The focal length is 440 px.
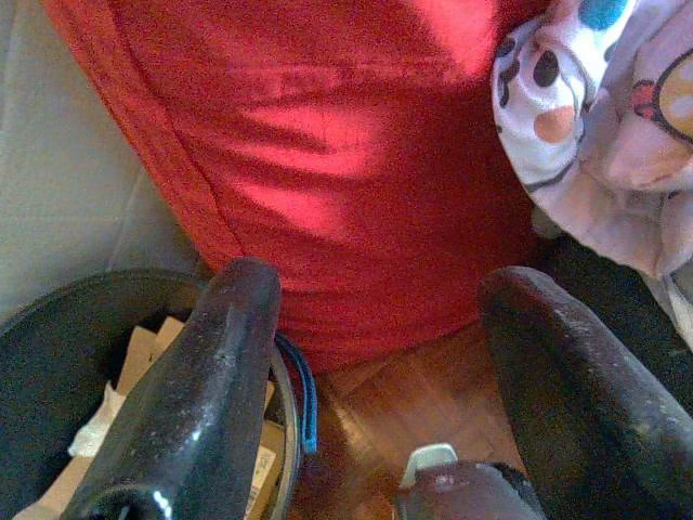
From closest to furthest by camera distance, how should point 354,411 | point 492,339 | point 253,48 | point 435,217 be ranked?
point 492,339 < point 253,48 < point 435,217 < point 354,411

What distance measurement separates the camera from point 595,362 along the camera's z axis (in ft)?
0.210

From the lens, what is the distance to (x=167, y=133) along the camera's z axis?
0.747 feet

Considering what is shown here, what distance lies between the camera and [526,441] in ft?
0.263

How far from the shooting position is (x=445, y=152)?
0.314 metres

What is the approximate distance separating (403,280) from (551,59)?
23.6 cm

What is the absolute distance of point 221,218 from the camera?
11.77 inches

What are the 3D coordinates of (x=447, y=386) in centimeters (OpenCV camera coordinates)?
(13.6, 16.7, 59.1)

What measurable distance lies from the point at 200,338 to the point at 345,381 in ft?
1.814

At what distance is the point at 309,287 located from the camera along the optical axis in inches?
15.37

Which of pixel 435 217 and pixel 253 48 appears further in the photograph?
pixel 435 217

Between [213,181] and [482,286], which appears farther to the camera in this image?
[213,181]

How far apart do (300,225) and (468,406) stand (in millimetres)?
394

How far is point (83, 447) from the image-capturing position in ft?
1.442

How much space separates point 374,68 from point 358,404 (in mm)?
466

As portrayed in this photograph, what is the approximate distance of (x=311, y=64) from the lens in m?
0.201

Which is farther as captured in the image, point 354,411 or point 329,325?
point 354,411

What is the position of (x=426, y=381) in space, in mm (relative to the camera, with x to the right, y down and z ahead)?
(107, 162, 595)

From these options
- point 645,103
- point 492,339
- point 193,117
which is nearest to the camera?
point 492,339

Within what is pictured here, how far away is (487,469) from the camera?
25.6 cm

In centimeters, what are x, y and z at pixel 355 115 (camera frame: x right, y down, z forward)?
(0.5, -8.4, 24.8)

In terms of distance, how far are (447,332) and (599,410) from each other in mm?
512

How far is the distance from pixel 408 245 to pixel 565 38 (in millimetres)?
196
